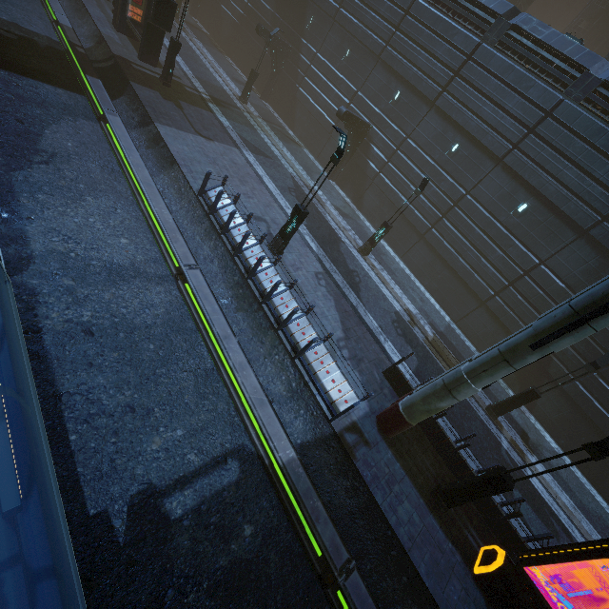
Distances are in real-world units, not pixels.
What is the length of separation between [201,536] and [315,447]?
12.5 ft

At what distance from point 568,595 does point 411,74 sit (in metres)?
26.9

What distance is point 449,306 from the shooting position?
20859 millimetres

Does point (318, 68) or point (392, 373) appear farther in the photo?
point (318, 68)

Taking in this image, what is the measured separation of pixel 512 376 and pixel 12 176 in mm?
25693

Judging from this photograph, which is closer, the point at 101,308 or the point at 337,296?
the point at 101,308

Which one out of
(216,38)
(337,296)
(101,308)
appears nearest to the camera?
(101,308)

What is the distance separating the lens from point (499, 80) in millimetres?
17641

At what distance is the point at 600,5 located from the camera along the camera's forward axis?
134 feet

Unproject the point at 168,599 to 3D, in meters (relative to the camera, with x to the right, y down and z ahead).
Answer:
(-2.68, 5.84, 6.02)

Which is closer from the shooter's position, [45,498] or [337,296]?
[45,498]

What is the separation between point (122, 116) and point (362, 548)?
2108 centimetres

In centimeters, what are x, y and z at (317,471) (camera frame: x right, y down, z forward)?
(39, 505, 920)

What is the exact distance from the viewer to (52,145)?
1200 cm

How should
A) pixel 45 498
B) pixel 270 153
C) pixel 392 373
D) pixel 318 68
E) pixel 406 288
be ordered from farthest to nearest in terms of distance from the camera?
pixel 318 68, pixel 270 153, pixel 406 288, pixel 392 373, pixel 45 498

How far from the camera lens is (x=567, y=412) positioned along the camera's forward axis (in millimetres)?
17234

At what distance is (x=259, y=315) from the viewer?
11.2 m

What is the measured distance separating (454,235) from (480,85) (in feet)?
28.7

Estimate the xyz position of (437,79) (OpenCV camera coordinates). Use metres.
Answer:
(8.55, -14.49, 19.61)

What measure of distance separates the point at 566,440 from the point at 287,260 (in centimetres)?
1885

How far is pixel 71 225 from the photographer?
33.4 ft

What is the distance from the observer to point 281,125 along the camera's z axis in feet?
91.0

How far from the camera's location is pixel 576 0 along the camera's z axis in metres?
60.2
